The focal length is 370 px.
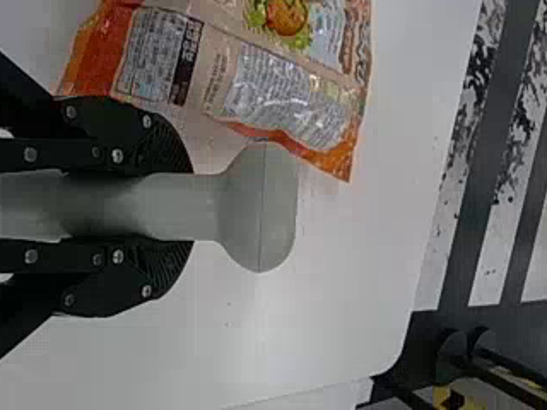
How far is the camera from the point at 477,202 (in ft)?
6.39

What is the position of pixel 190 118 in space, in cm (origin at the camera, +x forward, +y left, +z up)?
(29.4, 6.3, 6.7)

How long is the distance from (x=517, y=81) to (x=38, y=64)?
237.8 centimetres

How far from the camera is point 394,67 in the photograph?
40.4cm

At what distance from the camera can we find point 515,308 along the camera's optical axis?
2453 mm

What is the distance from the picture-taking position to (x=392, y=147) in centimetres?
42.4

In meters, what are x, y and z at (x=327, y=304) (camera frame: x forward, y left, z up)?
(0.412, -0.061, -0.112)

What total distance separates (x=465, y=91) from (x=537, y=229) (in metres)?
1.38

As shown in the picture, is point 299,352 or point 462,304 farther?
point 462,304

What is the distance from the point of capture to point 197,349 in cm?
33.4

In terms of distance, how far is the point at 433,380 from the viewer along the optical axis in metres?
2.00

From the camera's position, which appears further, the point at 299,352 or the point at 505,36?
the point at 505,36

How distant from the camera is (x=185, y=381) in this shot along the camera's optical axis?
0.33 meters

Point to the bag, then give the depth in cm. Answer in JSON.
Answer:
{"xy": [281, 86], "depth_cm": 26.1}

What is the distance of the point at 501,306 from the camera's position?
2333mm

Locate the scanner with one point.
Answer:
(262,210)

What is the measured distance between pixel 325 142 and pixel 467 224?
1.92 metres

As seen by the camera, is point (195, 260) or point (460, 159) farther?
point (460, 159)

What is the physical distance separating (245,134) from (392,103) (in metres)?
0.20
